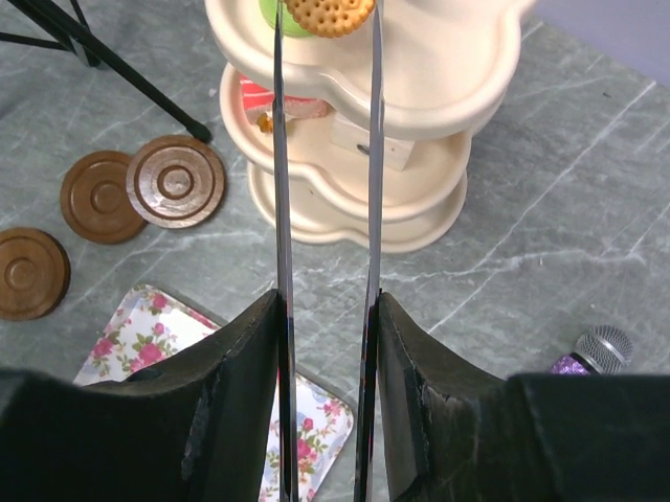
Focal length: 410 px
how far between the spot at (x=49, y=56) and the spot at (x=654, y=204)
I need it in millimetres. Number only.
748
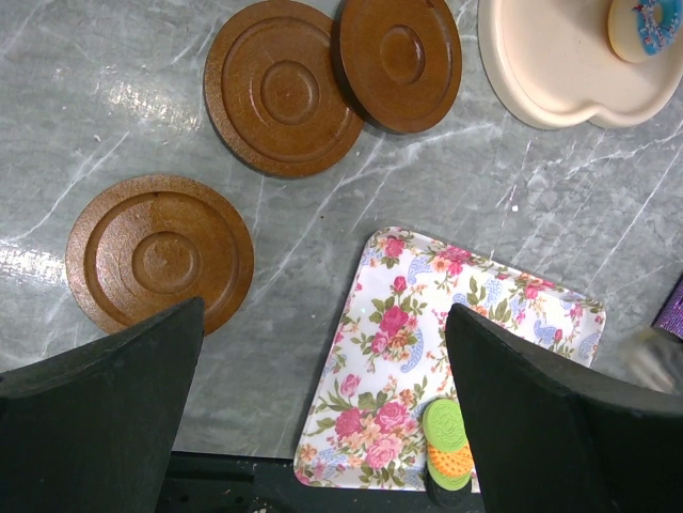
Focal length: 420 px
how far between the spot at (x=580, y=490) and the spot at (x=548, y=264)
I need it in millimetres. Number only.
378
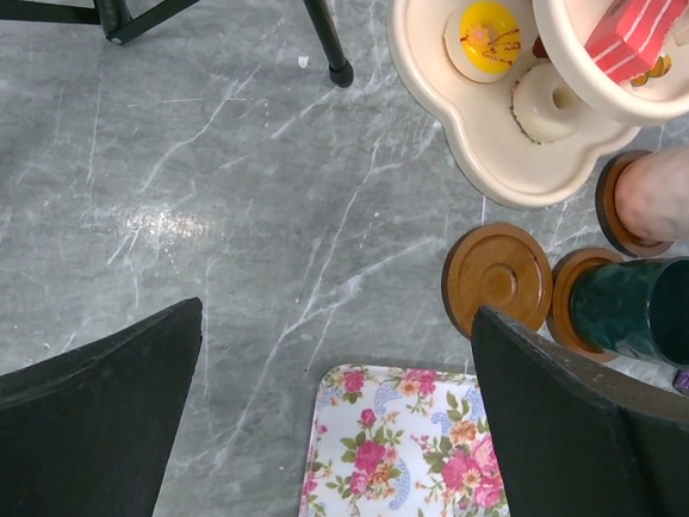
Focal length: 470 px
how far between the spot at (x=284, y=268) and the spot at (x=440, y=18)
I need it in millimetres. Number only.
258
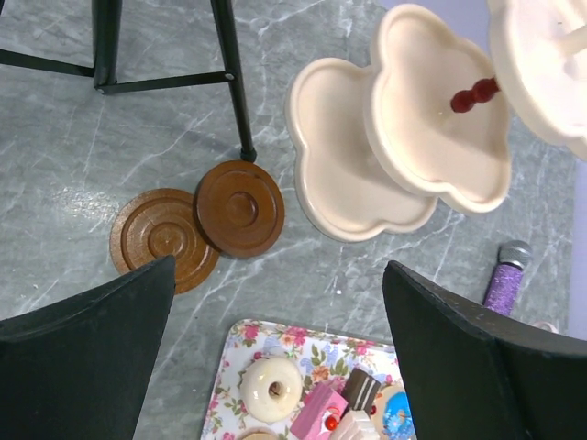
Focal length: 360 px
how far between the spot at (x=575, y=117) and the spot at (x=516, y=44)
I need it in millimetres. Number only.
85
